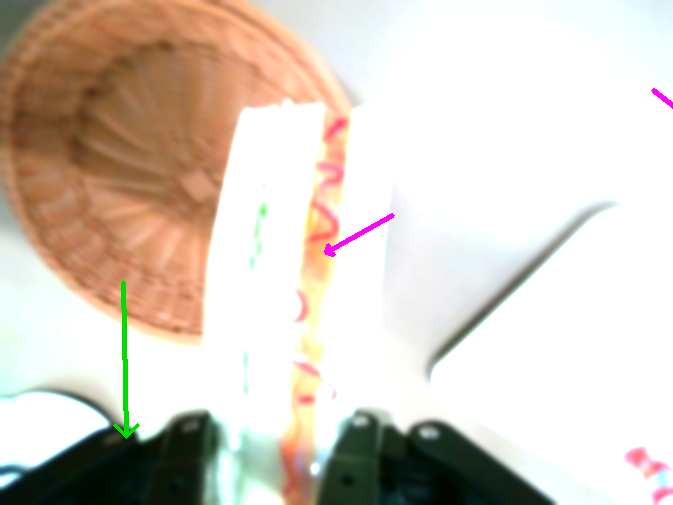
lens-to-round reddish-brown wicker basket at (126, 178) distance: 0.35 meters.
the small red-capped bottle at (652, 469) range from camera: 0.49 meters.
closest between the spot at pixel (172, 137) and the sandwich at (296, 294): The sandwich at (296, 294).
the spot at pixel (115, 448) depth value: 0.10 meters.
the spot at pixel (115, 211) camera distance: 0.37 meters.
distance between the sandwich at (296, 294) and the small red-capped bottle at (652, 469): 0.59 meters.
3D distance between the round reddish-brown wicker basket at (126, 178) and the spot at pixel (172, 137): 0.06 meters.
